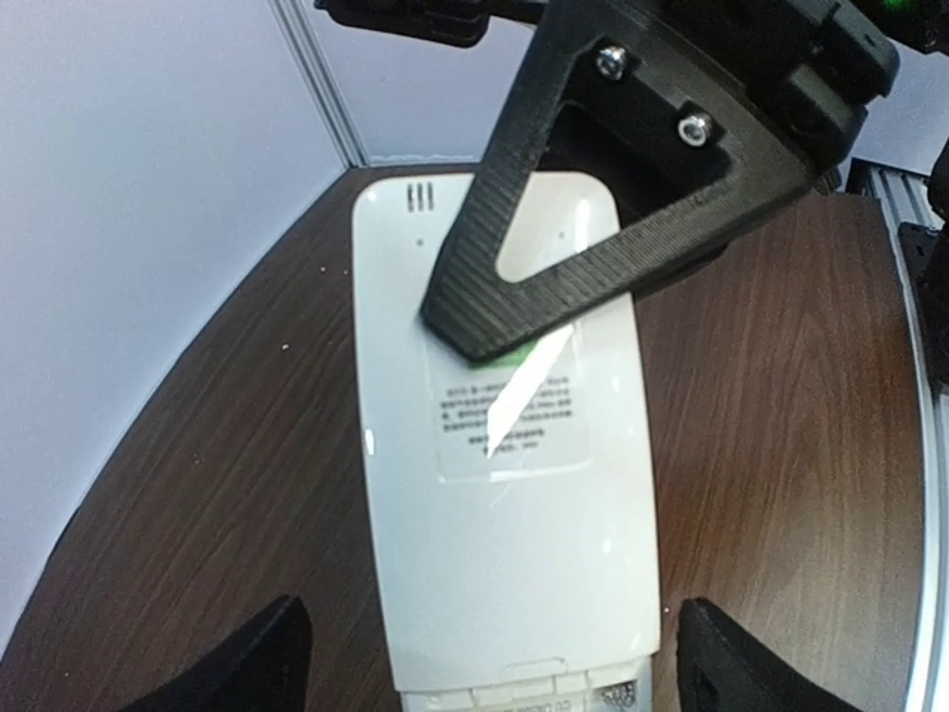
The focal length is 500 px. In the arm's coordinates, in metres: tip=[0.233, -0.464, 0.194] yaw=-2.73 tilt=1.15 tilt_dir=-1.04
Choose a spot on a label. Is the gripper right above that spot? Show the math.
Label: at (504, 420)
Where the gripper would land: (492, 630)
Gap right in the image ≈ 0.010 m
Gap up in the image ≈ 0.031 m
Image right, in the arm's axes = (cos(yaw), sin(yaw)) = (cos(-2.73), sin(-2.73)) = (-0.916, -0.400)
Image up, in the arm's axes = (-sin(yaw), cos(yaw)) = (0.400, -0.916)
Move = gap right × image right + gap up × image up = 0.010 × (-0.916, -0.400) + 0.031 × (0.400, -0.916) = (0.003, -0.032) m
New position = tip + move = (0.233, -0.464) + (0.003, -0.032) = (0.236, -0.496) m
Length of the move = √(0.003² + (-0.032)²) = 0.032 m
Lined up (within 0.02 m)? 0.032 ≥ 0.02, so no
